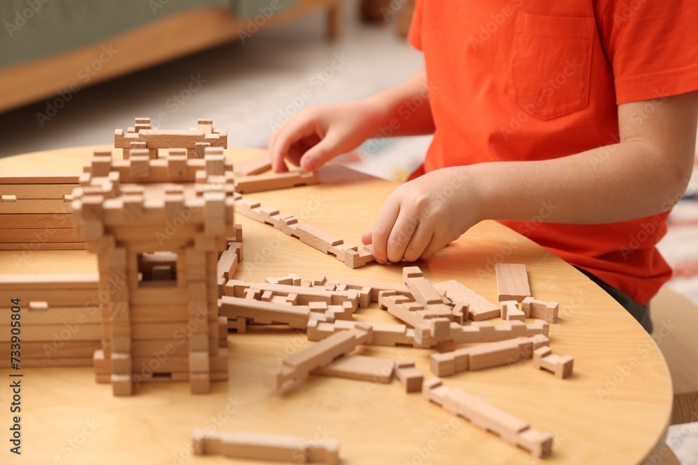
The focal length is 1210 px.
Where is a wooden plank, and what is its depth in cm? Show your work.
Pixel: (274, 181)
Opposite edges: (235, 185), (317, 177)
Size in pixels = √((317 − 235)² + (185 − 177)²) = 82 px
Actual size ≈ 7.9 cm
Depth = focal length × actual size / size in pixels = 1210 × 7.9 / 82 = 116.6 cm
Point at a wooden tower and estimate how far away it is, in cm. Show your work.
Pixel: (158, 258)
Opposite edges: (145, 118), (160, 380)
Size in pixels = √((160 − 145)² + (380 − 118)²) = 262 px
Actual size ≈ 17.8 cm
Depth = focal length × actual size / size in pixels = 1210 × 17.8 / 262 = 82.2 cm
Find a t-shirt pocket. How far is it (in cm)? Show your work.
Pixel: (551, 65)
Opposite edges: (544, 118), (557, 17)
Size in pixels = √((557 − 544)² + (118 − 17)²) = 102 px
Actual size ≈ 9.3 cm
Depth = focal length × actual size / size in pixels = 1210 × 9.3 / 102 = 110.3 cm
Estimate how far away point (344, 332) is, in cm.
87.8
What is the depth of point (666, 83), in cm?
103.4
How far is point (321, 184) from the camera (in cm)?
117.4
